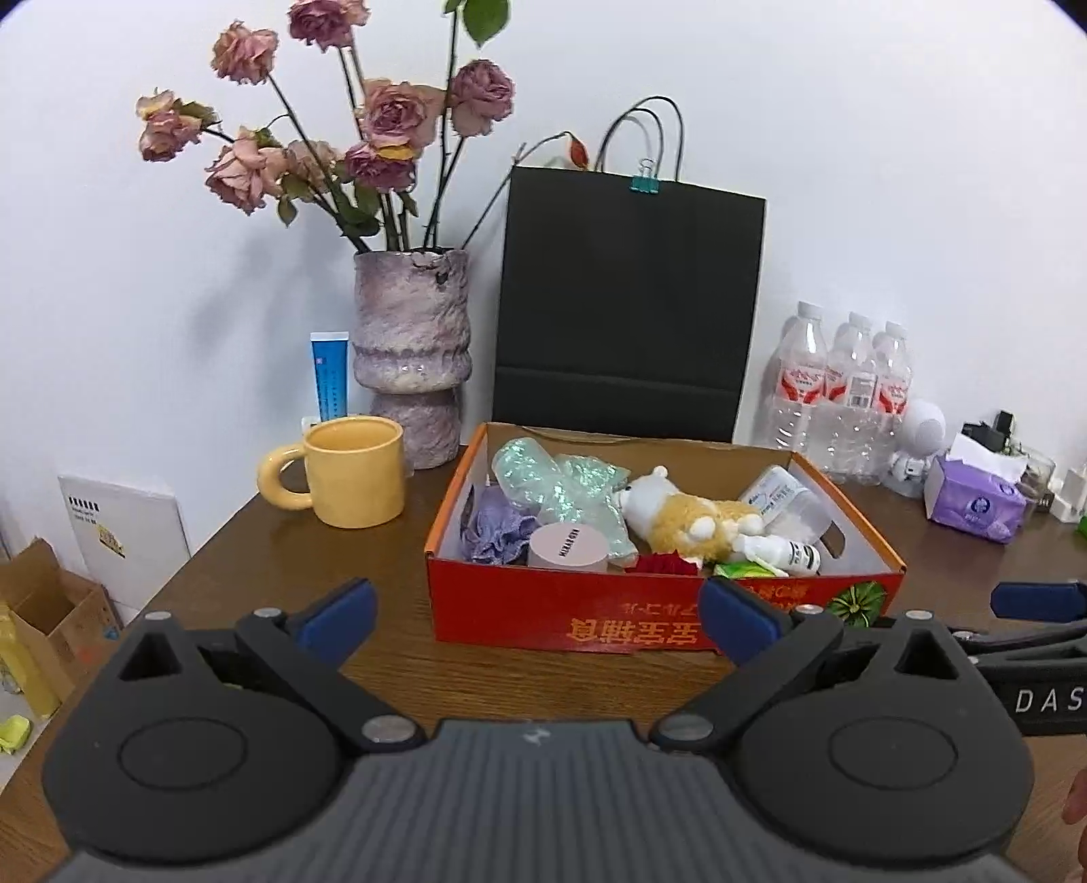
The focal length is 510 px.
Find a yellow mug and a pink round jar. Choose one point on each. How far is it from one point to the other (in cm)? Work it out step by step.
Yellow mug: pixel (344, 471), depth ≈ 41.1 cm
Pink round jar: pixel (568, 547), depth ≈ 33.8 cm
Gap across the image ≈ 19.2 cm
Depth gap = 41.1 − 33.8 = 7.3 cm
Distance = √(gap across the image² + depth gap²) = √(19.2² + 7.3²) = 20.5 cm
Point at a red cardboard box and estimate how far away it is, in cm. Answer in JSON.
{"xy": [632, 622], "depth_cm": 29.9}
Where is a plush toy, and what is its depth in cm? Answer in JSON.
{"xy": [693, 520], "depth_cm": 37.4}
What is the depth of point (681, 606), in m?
0.292
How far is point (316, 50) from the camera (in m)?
0.455
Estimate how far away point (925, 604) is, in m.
0.353
